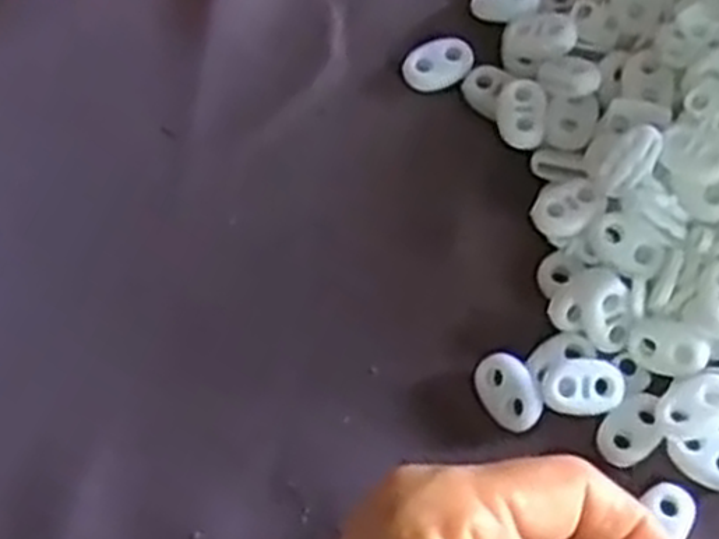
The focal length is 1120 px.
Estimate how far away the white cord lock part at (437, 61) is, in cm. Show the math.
Opposite edges: (401, 64), (473, 64)
Physical size ≈ 2.3 cm
Size in pixels = 473 - 401 = 72 px
Distance from the camera = focal length · physical size / size in pixels = 1120 · 2.3 / 72 = 35.8 cm
